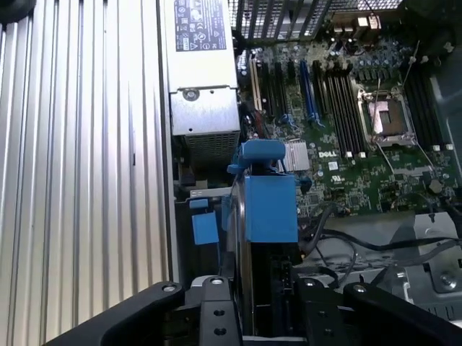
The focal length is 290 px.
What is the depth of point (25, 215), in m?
0.390
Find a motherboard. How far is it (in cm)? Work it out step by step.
Pixel: (315, 94)
Edge pixels: (340, 38), (356, 214)
Span in the image = √((356 - 340)² + (214 - 38)²) = 177 px
True span ≈ 27.8 cm
Depth = focal length · true span / span in the image = 290 · 27.8 / 177 = 45.5 cm
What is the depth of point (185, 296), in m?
0.106
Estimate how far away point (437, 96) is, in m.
0.442
